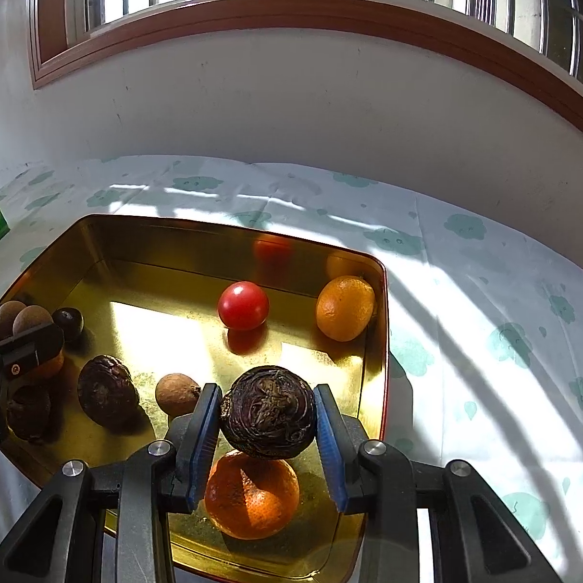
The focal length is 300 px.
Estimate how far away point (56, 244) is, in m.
0.18
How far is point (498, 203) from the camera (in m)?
0.38
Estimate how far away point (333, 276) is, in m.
0.19
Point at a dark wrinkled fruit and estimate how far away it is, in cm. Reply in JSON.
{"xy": [268, 418], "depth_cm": 9.8}
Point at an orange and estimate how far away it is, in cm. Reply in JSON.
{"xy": [251, 500], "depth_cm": 9.9}
